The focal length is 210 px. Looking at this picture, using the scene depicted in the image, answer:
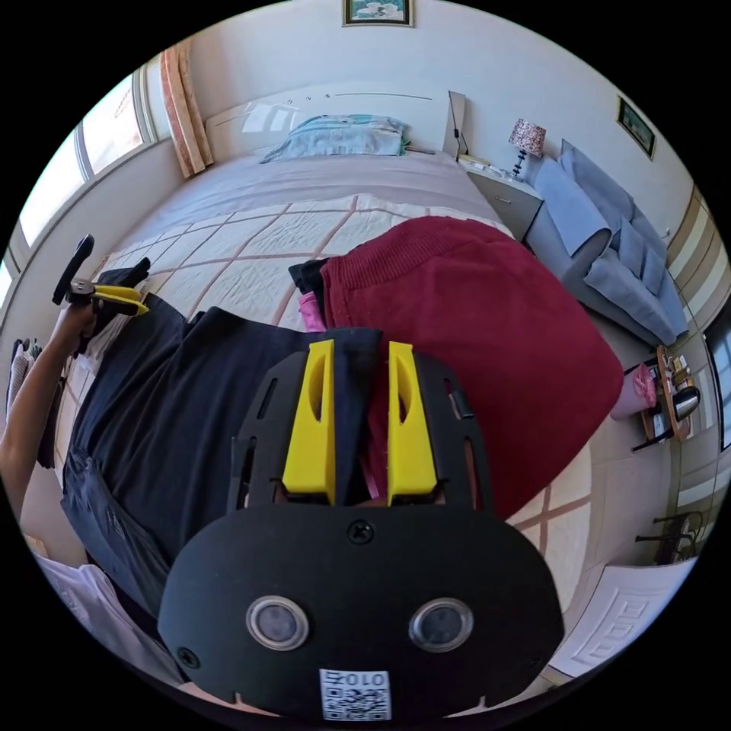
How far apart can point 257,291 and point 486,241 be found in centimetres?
36.2

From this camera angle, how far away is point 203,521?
0.173 metres

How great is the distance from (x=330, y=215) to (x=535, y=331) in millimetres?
517

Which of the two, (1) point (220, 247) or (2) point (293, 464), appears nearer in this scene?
(2) point (293, 464)

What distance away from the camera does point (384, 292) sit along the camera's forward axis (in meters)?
0.212

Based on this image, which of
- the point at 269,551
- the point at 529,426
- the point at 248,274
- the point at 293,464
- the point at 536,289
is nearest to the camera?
the point at 269,551

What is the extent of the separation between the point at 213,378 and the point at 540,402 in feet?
1.223

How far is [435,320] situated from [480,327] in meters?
0.043

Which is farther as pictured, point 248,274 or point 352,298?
point 248,274

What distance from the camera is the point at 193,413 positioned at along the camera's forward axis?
0.228 m

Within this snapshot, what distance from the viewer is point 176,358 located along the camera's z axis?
10.06 inches

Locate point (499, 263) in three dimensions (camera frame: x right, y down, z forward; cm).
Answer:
(15.6, -12.4, 19.7)

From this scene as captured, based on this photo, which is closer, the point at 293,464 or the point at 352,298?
the point at 293,464

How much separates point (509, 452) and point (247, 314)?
0.383m

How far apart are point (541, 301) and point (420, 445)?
0.729ft

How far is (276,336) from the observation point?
27.3 cm

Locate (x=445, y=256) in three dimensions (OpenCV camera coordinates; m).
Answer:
(0.095, -0.133, 0.215)

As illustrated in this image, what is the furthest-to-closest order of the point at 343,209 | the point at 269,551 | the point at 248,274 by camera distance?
1. the point at 343,209
2. the point at 248,274
3. the point at 269,551

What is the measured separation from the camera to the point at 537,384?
0.486 feet

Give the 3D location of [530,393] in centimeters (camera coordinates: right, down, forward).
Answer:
(14.1, 1.8, 14.8)

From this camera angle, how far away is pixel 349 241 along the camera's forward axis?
1.267ft

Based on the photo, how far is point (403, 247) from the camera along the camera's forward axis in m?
0.233

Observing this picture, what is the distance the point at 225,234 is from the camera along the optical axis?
1.444 feet
